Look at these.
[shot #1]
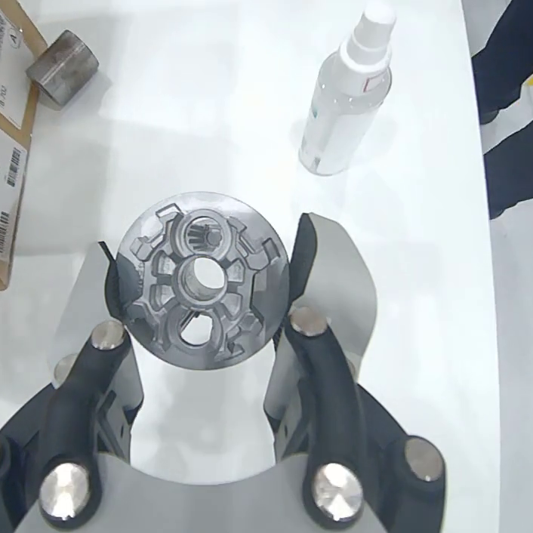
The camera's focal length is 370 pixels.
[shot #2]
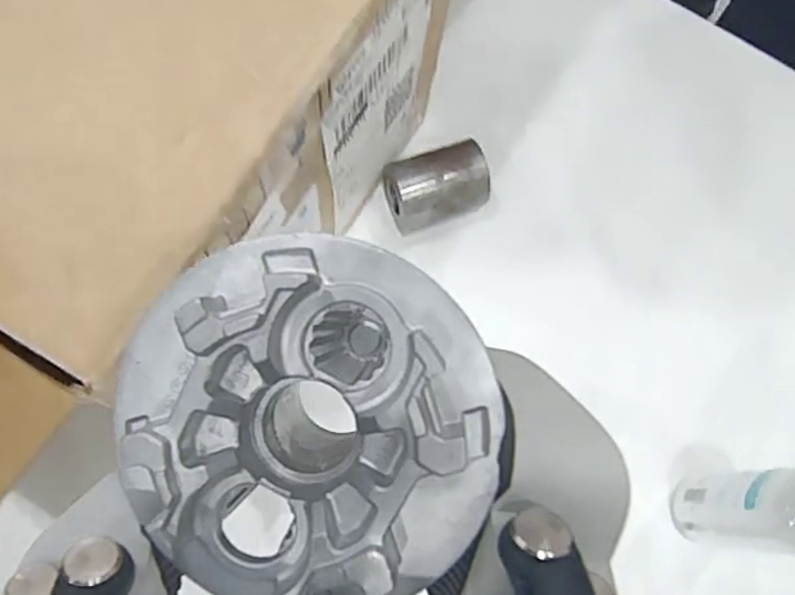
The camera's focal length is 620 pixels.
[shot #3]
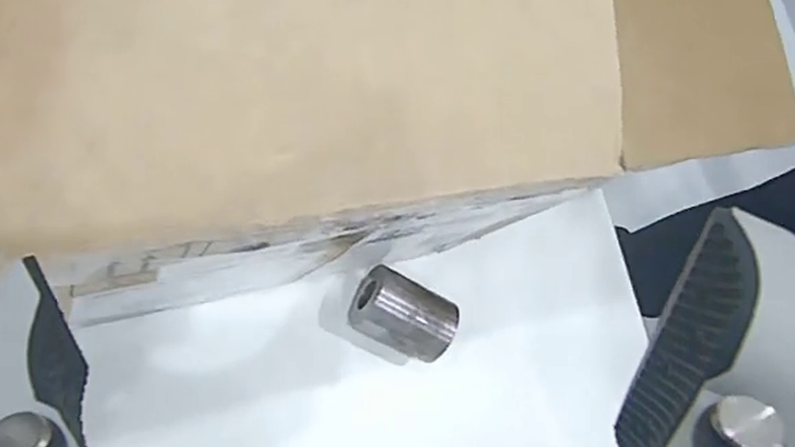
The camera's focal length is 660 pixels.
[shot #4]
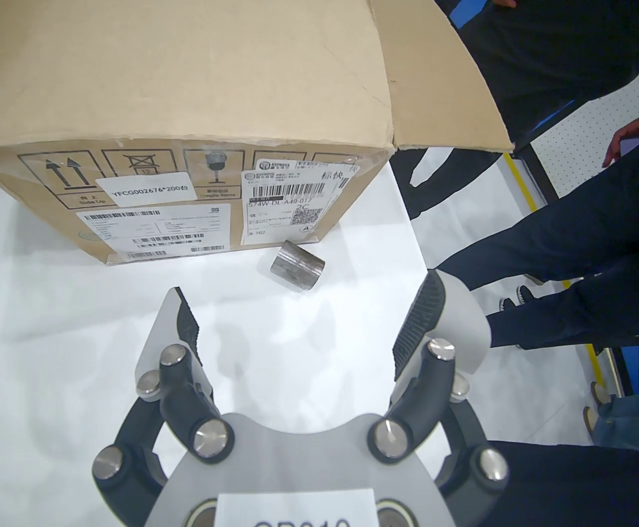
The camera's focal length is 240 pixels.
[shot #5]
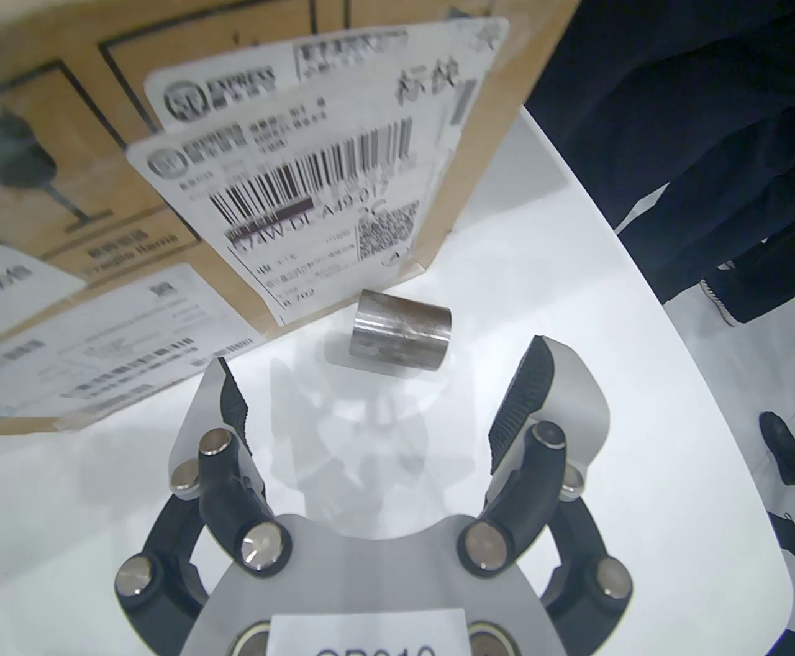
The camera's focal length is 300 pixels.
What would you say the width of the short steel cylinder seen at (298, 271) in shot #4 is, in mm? Looks like 48 mm.
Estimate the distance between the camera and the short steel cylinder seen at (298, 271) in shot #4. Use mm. Estimated at 251 mm.
